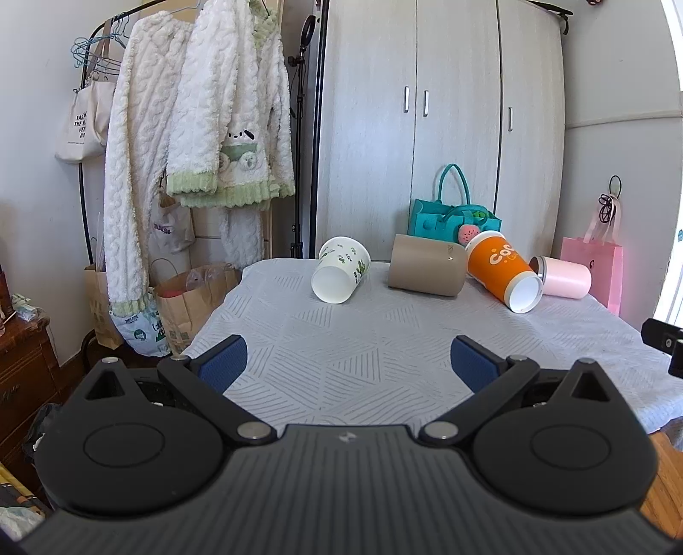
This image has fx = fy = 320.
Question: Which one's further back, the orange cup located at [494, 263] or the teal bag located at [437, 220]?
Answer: From the camera's viewpoint, the farther of the orange cup located at [494, 263] and the teal bag located at [437, 220] is the teal bag.

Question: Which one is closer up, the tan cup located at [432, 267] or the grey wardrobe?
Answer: Comparing the tan cup located at [432, 267] and the grey wardrobe, the smaller distance from the camera belongs to the tan cup.

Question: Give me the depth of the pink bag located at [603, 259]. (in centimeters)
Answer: The camera is separated from the pink bag located at [603, 259] by 81.0 cm.

